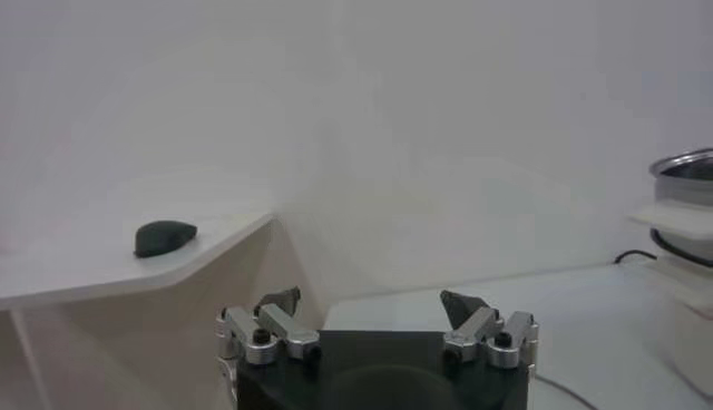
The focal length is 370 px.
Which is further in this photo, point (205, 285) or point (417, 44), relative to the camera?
point (205, 285)

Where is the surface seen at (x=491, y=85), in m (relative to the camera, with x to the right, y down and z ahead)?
(0.232, -0.211, 0.635)

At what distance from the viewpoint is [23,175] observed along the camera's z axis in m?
0.719

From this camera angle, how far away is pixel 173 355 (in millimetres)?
803

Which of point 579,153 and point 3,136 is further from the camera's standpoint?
point 3,136

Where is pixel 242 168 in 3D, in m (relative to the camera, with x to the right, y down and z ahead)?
(-0.220, -0.072, 0.695)

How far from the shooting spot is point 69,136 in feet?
2.291

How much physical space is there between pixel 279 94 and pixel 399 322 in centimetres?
45.3

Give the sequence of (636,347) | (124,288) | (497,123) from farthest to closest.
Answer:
(497,123) > (636,347) > (124,288)

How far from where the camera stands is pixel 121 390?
2.737 feet

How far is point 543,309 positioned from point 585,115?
1.127 ft

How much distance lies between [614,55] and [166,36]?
2.548 ft

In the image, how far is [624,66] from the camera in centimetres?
61.5

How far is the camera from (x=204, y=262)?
17.51 inches

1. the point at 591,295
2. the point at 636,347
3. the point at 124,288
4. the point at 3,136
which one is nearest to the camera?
the point at 124,288

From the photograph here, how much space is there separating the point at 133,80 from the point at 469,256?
2.326ft

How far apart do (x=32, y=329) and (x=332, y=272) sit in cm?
69.0

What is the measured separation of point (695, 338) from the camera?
0.352 metres

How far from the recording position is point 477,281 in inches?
27.91

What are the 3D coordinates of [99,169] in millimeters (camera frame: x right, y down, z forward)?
(-507, -72, 711)

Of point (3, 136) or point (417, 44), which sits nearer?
point (417, 44)

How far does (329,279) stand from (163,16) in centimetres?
56.6

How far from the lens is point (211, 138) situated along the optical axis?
0.686m
